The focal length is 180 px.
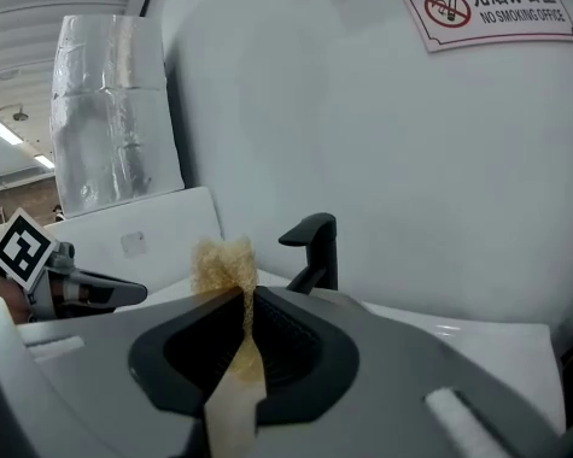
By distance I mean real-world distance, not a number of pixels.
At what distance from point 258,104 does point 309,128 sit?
134 mm

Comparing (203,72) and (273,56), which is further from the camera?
(203,72)

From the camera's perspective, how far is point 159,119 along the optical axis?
1.327 feet

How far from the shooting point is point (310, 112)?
10.78 inches

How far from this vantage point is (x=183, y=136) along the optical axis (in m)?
0.53

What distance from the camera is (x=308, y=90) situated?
0.853 feet

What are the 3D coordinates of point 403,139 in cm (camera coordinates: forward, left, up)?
(21.7, -16.5, 11.5)

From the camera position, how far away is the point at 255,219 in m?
0.44

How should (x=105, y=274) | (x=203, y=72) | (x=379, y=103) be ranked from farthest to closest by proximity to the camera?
1. (x=203, y=72)
2. (x=105, y=274)
3. (x=379, y=103)

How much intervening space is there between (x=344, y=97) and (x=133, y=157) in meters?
0.54

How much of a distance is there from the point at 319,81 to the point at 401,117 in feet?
0.47

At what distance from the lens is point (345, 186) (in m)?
0.29

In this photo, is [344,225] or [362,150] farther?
[344,225]

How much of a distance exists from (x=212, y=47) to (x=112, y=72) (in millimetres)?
318

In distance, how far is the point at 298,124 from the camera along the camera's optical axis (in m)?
0.29

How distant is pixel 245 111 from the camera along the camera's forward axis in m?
0.35

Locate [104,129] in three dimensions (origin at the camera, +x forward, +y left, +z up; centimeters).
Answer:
(28.9, 48.0, 25.4)

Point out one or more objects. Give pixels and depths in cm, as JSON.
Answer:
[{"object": "faucet", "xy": [314, 247], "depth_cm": 22.7}, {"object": "sponge", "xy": [226, 262], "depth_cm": 11.4}, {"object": "plastic-wrapped column", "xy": [110, 112], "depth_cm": 28.9}]
